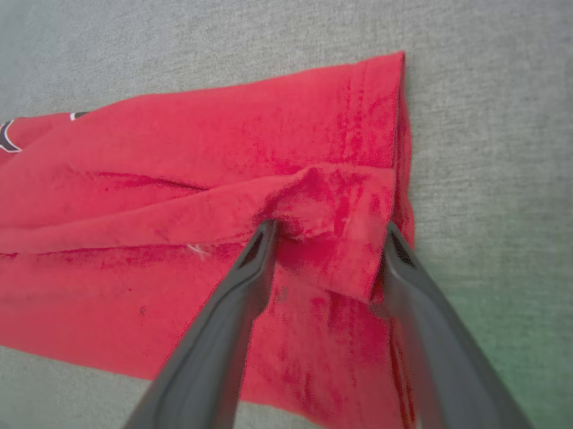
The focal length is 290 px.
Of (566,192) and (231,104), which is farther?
(231,104)

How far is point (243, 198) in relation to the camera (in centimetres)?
10.9

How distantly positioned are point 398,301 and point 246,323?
40 millimetres

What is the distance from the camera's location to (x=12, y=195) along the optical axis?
7.40 inches

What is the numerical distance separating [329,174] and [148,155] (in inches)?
3.42

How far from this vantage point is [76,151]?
0.507ft

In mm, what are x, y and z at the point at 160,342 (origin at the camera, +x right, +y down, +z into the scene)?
(-57, 58, 138)

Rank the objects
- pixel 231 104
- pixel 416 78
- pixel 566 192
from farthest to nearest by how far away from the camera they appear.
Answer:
pixel 231 104
pixel 416 78
pixel 566 192

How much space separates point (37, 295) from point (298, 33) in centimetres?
20.0

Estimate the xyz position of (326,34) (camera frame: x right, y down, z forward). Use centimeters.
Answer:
(1.6, -7.6, 11.8)

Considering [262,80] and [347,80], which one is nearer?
[347,80]

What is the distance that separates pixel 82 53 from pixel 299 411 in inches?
9.80

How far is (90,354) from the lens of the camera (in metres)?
0.161

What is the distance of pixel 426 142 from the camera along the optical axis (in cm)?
9.5

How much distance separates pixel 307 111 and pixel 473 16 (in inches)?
2.69

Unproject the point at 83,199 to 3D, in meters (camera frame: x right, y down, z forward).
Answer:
(-0.106, -0.008, 0.163)

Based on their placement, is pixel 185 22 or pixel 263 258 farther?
pixel 185 22

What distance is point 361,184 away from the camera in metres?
0.094

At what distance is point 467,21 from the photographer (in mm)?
94

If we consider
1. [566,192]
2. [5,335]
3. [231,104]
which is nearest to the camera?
[566,192]

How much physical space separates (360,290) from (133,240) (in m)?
0.104

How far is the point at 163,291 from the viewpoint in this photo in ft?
0.455

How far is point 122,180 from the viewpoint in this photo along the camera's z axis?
5.93 inches
